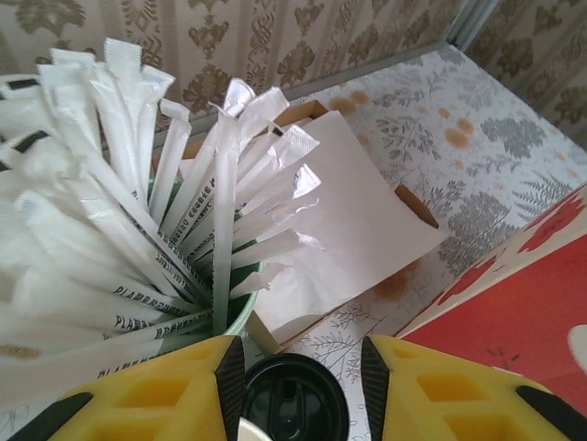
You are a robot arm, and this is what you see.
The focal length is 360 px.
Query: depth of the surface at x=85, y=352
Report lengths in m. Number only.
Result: 0.124
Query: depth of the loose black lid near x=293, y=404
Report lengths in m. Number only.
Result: 0.282
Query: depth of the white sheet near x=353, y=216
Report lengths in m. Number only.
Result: 0.354
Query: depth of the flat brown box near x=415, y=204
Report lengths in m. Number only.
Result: 0.375
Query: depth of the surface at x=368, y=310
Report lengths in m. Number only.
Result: 0.360
